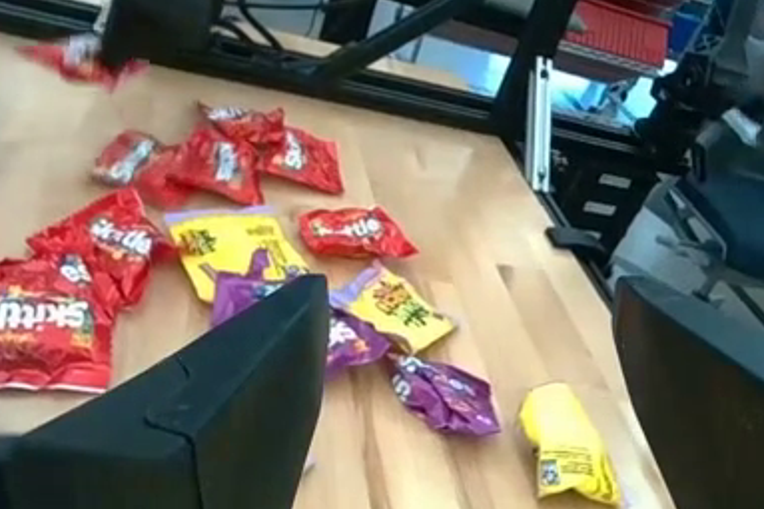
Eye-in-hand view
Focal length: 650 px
**Question:** If someone viewed this photo upside down, would the candy located at (344, 232) look higher than the purple packet located at (445, 394) to them?
1: no
2: yes
**Answer:** 1

**Question:** Which is safer from a crop that removes the bottom part of the photo, the purple packet located at (445, 394) or the candy located at (344, 232)?
1: the candy
2: the purple packet
**Answer:** 1

**Question:** When the purple packet located at (445, 394) and the red packet located at (304, 162) are slid together sideways, which edge of the purple packet located at (445, 394) makes contact, right or left?
1: right
2: left
**Answer:** 2

**Question:** To tow the red packet located at (304, 162) over to the purple packet located at (445, 394), which way should the robot drag it, right or left?
1: left
2: right
**Answer:** 2

